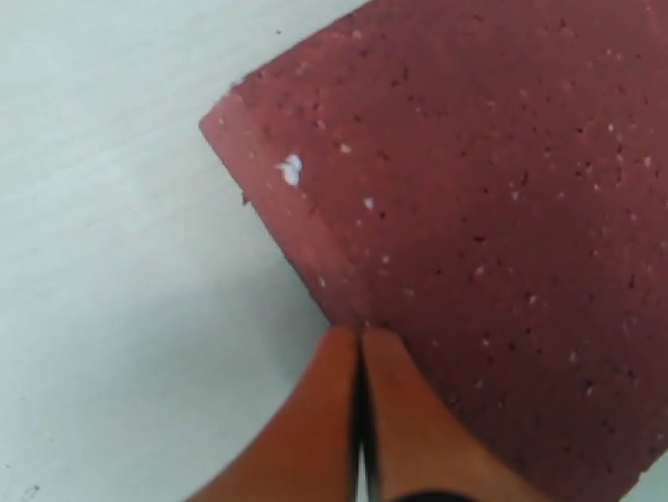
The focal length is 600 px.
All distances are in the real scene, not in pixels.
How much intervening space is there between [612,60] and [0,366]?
152 millimetres

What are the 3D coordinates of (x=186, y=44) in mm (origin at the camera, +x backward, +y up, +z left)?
(-153, 53, 38)

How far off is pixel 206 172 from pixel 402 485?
106 millimetres

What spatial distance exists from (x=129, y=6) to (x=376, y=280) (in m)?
0.095

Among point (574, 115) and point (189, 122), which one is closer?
point (574, 115)

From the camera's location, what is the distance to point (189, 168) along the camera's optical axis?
6.05 inches

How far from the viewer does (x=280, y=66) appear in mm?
111

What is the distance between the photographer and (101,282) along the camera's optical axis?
0.148 m

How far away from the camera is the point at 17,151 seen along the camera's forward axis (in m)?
0.142

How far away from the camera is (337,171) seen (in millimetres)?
112

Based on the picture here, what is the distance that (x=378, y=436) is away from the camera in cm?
8.1

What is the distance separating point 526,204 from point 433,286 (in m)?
0.026

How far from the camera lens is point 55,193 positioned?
0.475 feet

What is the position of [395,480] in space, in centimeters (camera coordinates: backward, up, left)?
(-6.9, -2.5, -0.7)

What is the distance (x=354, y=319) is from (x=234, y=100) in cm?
5.2

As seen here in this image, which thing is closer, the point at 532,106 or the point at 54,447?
the point at 532,106

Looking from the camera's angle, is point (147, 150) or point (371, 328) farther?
point (147, 150)

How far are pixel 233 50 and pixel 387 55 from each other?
57 millimetres

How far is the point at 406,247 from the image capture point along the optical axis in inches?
4.53

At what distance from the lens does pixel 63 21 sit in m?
0.145

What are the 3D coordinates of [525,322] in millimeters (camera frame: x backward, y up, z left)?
(-121, -14, -38)
